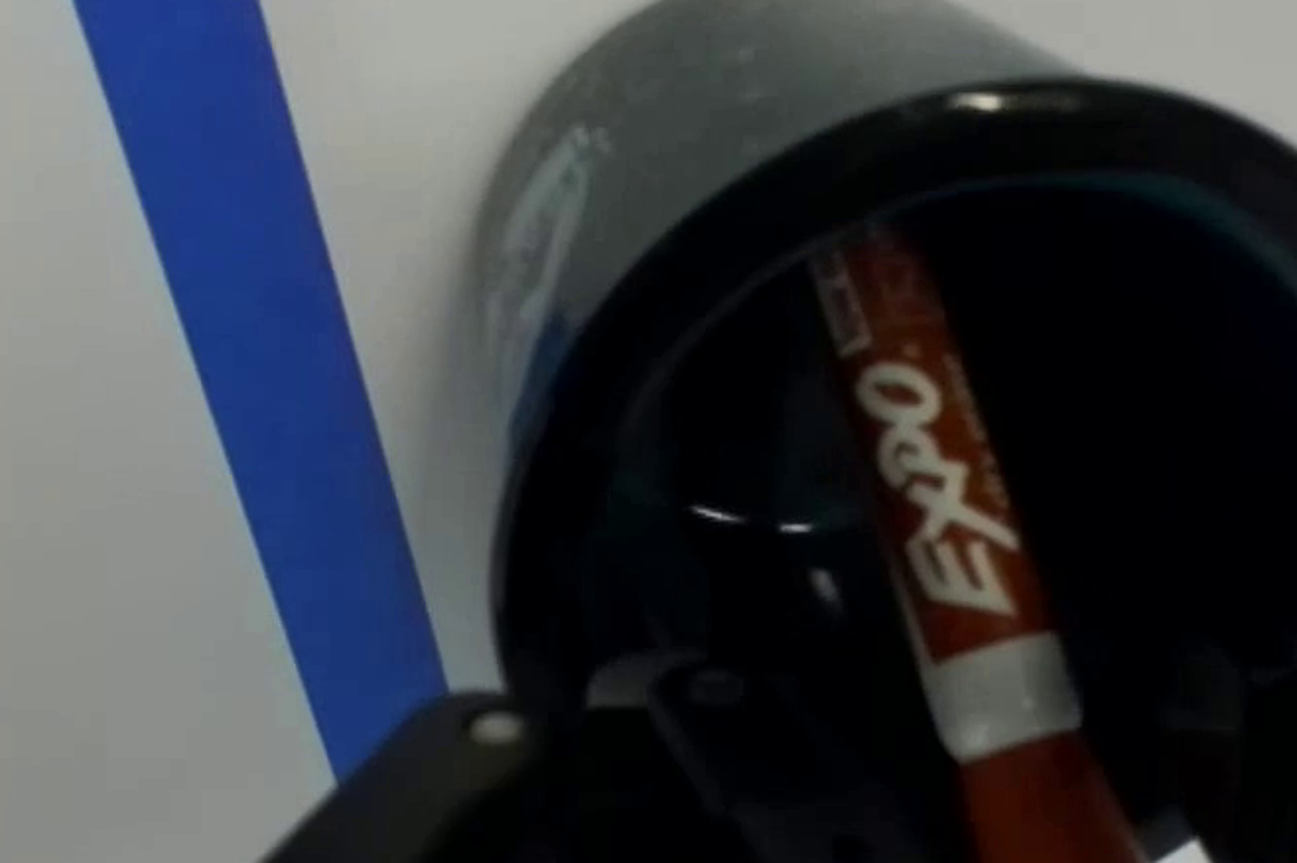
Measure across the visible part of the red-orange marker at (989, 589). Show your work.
Actual size ≈ 1.6 cm
Opposite edges: (908, 620), (1037, 572)
Size in pixels = √((1037 − 908)² + (620 − 572)²) = 138 px
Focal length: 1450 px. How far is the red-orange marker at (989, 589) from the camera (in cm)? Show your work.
Depth = focal length × actual size / size in pixels = 1450 × 1.6 / 138 = 16.8 cm
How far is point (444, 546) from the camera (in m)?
0.243
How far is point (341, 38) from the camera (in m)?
0.203
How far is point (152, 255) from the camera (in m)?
0.212
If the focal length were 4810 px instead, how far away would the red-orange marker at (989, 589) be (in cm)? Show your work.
Depth = focal length × actual size / size in pixels = 4810 × 1.6 / 138 = 55.8 cm
